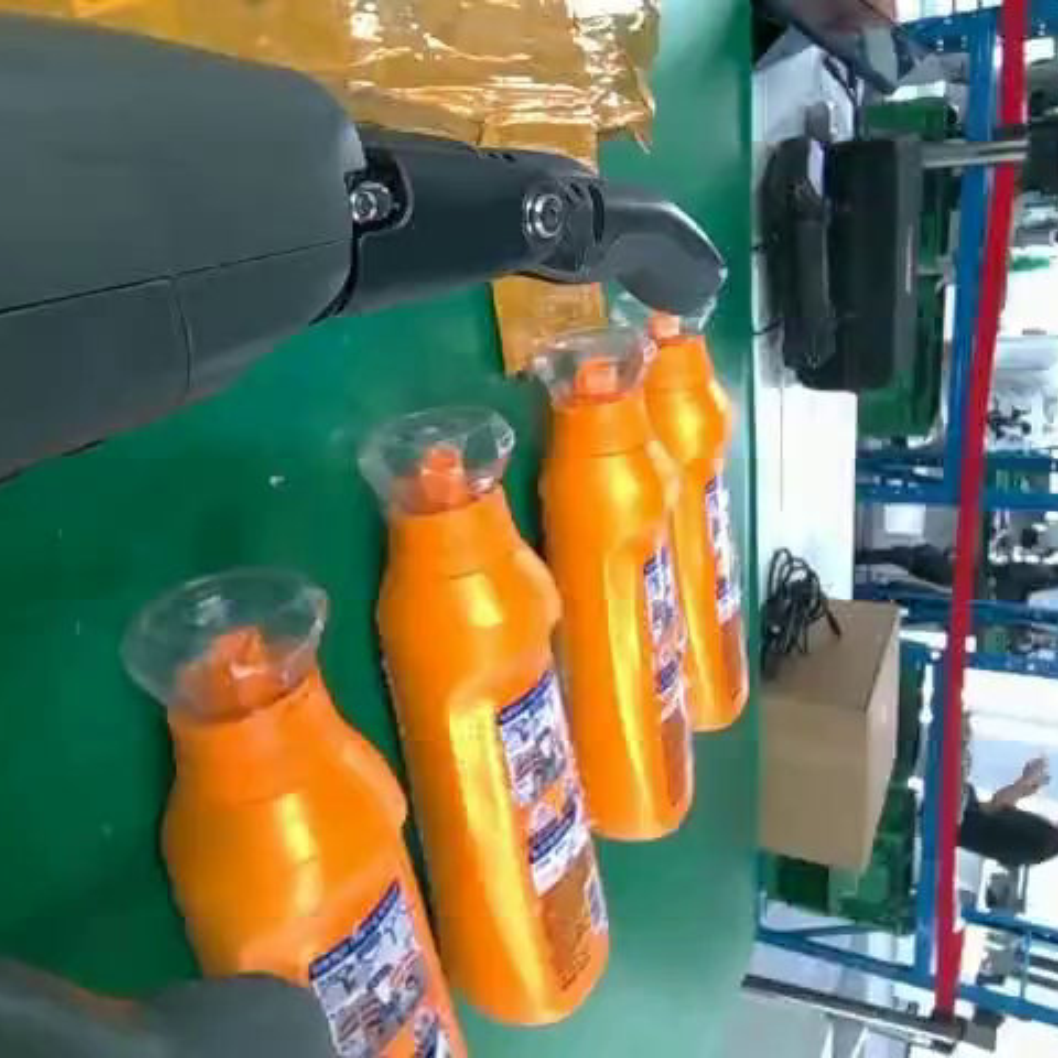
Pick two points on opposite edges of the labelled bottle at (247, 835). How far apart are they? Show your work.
Actual span ≈ 7.7 cm
Edges: (163, 855), (401, 799)
Apparent span = √((401 - 163)² + (855 - 799)²) = 244 px
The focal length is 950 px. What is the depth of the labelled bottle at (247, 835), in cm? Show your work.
Distance from the camera = focal length · actual span / apparent span = 950 · 7.7 / 244 = 30.0 cm
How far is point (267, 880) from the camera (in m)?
0.284
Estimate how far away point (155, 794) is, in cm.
30.7
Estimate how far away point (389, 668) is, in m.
0.391
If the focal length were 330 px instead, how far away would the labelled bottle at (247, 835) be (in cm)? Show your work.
Distance from the camera = focal length · actual span / apparent span = 330 · 7.7 / 244 = 10.4 cm
